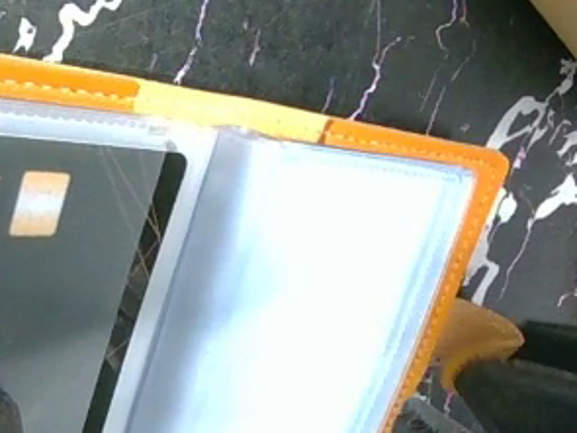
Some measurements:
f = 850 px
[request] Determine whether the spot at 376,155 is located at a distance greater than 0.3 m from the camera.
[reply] nope
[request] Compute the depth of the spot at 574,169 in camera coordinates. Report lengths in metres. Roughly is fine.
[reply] 0.24 m
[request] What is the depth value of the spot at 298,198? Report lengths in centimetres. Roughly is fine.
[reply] 16 cm
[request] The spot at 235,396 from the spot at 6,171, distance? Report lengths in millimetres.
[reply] 71 mm
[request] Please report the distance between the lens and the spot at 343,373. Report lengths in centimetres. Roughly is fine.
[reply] 19 cm
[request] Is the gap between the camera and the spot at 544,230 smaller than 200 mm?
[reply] nope
